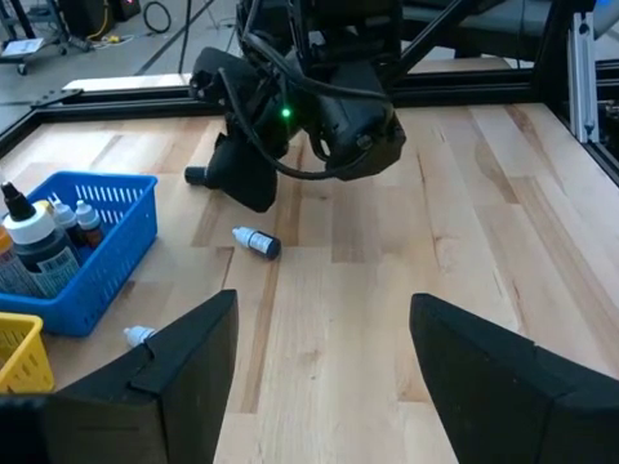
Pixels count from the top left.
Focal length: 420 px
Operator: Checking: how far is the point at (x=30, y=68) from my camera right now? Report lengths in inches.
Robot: 134.3 inches
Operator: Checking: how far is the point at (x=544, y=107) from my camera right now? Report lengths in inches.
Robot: 21.7 inches
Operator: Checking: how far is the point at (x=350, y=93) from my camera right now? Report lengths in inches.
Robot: 11.5 inches
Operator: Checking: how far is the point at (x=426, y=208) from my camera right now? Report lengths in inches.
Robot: 16.0 inches
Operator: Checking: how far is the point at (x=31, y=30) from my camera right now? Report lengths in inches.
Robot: 138.9 inches
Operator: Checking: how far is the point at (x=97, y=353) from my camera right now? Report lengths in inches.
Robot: 11.7 inches
